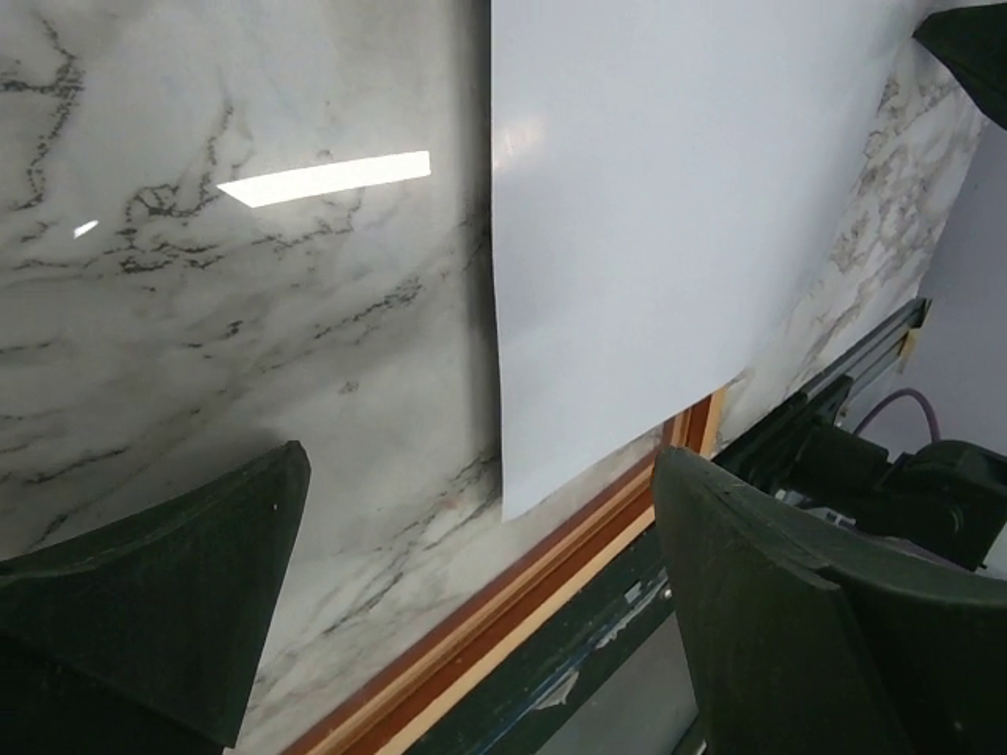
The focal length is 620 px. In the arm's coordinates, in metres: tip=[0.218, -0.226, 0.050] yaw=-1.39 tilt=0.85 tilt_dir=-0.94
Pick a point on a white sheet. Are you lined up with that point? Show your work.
White sheet: at (680, 140)
Where the gripper would land if it went straight down: (392, 406)
Offset right in the picture ~ 0.128 m
Offset up in the picture ~ 0.054 m
Picture right, in the arm's axes = (cos(yaw), sin(yaw)) = (cos(-1.39), sin(-1.39)) = (0.180, -0.984)
Picture up, in the arm's axes = (-sin(yaw), cos(yaw)) = (0.984, 0.180)
Move = offset right * picture right + offset up * picture up = 0.128 * (0.180, -0.984) + 0.054 * (0.984, 0.180) = (0.076, -0.116) m
New position = tip + move = (0.218, -0.226) + (0.076, -0.116) = (0.294, -0.342) m
Distance to move = sqrt(0.076**2 + (-0.116)**2) = 0.139 m
Lined up (within 0.02 m)? 0.139 >= 0.02, so no
